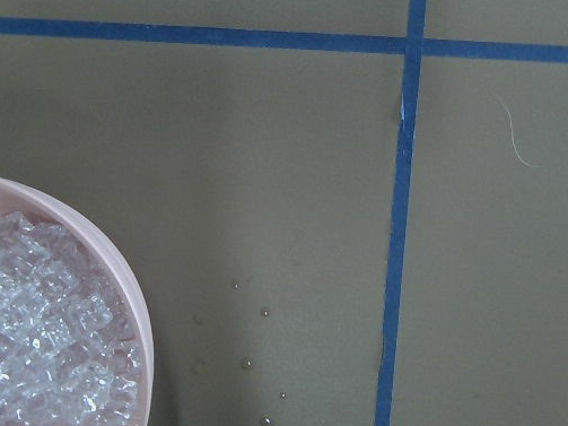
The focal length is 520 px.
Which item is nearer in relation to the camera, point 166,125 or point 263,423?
point 166,125

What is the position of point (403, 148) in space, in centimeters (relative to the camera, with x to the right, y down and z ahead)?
(7.4, -4.0, 32.5)

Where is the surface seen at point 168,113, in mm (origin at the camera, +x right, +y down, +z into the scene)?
(-72, -62, 323)

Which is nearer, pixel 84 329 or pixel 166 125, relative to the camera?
pixel 84 329

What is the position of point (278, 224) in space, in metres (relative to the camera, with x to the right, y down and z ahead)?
(-0.004, 0.007, 0.332)

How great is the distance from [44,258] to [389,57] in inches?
9.29

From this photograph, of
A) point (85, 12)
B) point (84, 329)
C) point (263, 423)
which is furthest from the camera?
point (263, 423)

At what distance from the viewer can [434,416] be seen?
0.347 metres

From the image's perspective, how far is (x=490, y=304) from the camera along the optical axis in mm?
337

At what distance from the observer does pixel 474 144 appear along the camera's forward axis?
325 mm

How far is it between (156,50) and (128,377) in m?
0.195

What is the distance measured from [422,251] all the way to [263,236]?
0.102m

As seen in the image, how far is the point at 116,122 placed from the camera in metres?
0.324

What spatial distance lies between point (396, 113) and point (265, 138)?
3.24 inches

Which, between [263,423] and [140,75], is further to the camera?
[263,423]

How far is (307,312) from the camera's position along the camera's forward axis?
33.9cm

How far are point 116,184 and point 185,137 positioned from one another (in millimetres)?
53

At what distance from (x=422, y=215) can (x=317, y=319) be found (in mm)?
95

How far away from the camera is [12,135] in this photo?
32.5 centimetres

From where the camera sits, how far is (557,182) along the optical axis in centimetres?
32.7

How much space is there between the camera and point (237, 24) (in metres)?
0.317

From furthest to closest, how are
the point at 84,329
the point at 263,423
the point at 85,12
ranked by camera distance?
1. the point at 263,423
2. the point at 85,12
3. the point at 84,329

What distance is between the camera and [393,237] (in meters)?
0.332
